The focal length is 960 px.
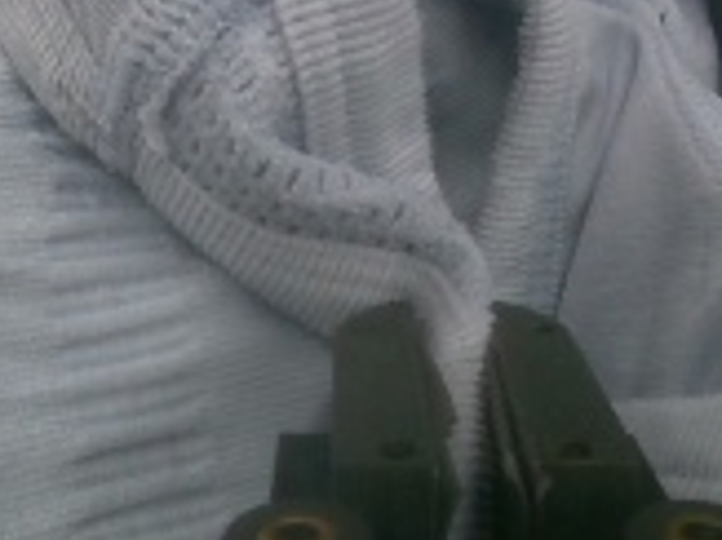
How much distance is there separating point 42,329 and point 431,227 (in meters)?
0.046

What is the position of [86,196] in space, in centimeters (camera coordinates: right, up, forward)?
(-3.5, 0.9, 12.1)

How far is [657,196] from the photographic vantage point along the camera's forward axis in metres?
0.141

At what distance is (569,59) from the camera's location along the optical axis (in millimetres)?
132

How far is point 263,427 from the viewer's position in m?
0.116

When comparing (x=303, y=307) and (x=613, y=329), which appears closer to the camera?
(x=303, y=307)

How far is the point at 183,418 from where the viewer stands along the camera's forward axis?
0.113 metres

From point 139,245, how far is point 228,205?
1.6 cm

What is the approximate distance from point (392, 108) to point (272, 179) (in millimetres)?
22

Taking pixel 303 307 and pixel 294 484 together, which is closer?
pixel 294 484

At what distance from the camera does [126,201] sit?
0.122 m

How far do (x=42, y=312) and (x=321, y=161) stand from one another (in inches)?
1.46

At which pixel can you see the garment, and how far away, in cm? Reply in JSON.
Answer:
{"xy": [73, 241], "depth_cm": 11.7}

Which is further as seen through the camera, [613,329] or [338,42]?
[613,329]

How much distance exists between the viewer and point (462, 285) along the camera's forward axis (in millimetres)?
109

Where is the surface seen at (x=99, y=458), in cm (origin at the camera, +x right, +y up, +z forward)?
(-3.0, -2.2, 10.8)

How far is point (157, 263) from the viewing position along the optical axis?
0.393 feet

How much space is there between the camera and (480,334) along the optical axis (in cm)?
10.6
